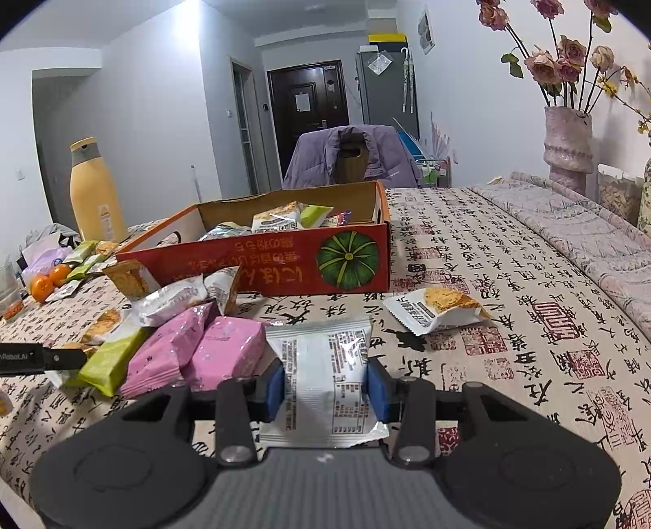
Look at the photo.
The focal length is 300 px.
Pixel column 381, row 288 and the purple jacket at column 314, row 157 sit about 42.8 inches from each other.
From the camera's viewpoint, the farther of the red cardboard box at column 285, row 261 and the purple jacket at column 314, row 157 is the purple jacket.
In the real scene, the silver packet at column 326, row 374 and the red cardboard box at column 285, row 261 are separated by 6.7 inches, point to point.
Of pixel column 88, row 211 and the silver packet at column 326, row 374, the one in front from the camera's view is the silver packet at column 326, row 374.
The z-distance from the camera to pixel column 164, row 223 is 16.1 inches.
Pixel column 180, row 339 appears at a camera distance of 8.0 inches.
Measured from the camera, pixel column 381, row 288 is 11.4 inches away.
